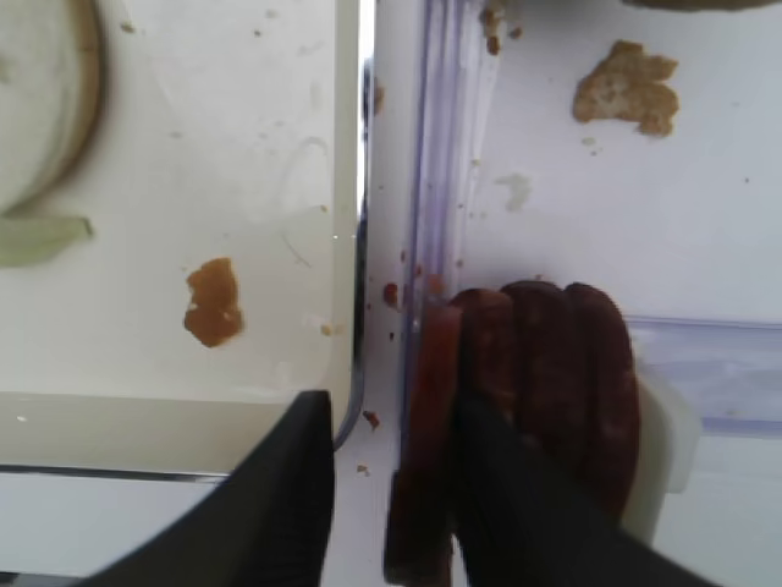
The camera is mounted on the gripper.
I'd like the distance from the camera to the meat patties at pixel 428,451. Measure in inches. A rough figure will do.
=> Close to 4 inches.
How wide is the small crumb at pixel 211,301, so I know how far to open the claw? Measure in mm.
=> About 14 millimeters across.
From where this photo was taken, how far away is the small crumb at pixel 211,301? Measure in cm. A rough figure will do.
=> Close to 17 centimeters.
